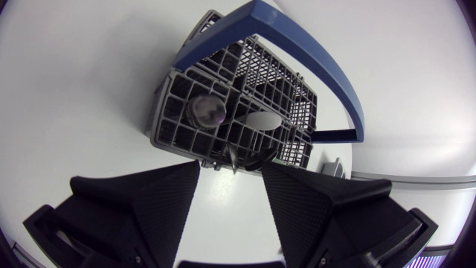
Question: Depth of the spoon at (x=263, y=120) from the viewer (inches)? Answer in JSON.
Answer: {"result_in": 6.0}

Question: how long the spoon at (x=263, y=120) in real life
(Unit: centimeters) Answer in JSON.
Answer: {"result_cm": 4.3}

